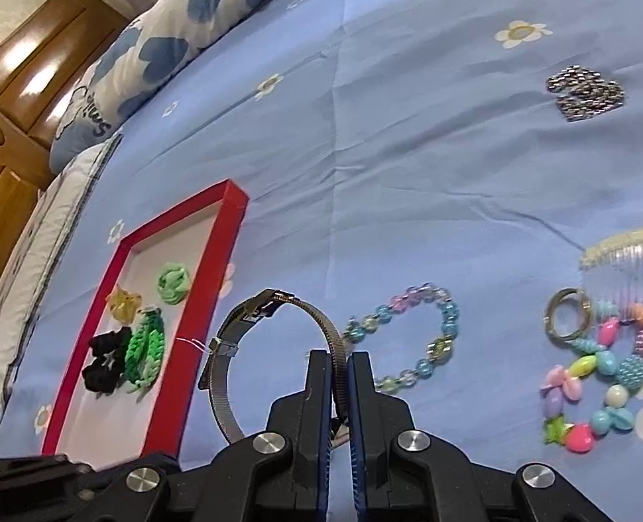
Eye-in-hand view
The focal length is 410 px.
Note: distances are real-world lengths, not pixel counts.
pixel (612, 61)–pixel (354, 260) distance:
235mm
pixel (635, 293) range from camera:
135mm
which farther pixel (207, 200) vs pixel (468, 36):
Pixel (207, 200)
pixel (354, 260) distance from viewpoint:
256mm
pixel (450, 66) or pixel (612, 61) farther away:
Pixel (450, 66)
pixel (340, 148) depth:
331mm
